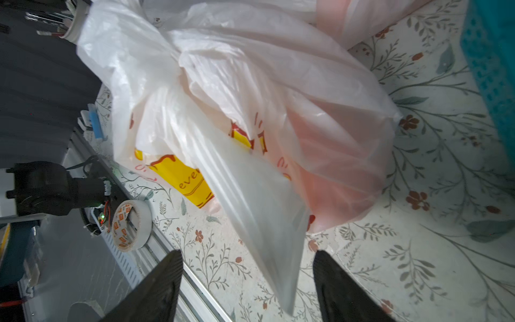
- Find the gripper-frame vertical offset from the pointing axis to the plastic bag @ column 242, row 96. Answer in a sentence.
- Shift 7.3cm up.
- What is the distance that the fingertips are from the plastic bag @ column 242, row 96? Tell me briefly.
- Around 7.9cm to the plastic bag @ column 242, row 96.
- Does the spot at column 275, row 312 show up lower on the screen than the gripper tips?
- Yes.
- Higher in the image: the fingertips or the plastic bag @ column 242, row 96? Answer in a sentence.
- The plastic bag @ column 242, row 96 is higher in the image.
